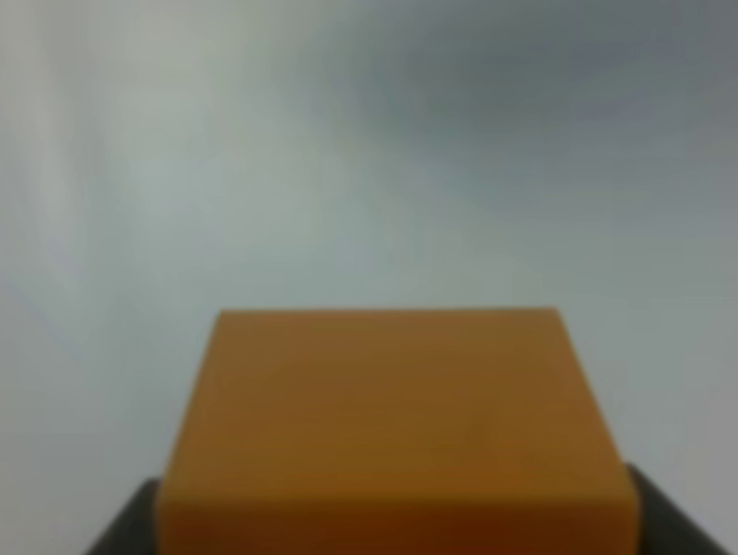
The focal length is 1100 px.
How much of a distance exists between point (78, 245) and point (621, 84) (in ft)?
0.459

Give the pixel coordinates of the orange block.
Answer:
(396, 483)

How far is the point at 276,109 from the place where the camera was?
267mm

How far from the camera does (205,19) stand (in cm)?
26.1

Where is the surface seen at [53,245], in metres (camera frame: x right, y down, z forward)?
(-0.081, -0.008, 0.282)

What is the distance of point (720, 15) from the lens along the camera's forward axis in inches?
9.98

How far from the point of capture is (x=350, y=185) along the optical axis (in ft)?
0.890

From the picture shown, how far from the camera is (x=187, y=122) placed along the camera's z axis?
269mm

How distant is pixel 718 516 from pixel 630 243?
0.076 metres

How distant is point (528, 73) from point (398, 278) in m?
0.060

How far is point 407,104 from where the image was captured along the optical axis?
26.4cm

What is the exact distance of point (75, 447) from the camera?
0.298 meters

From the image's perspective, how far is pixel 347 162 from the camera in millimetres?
270

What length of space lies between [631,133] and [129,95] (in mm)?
121

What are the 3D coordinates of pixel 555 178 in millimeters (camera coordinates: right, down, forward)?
(45, -24, 268)
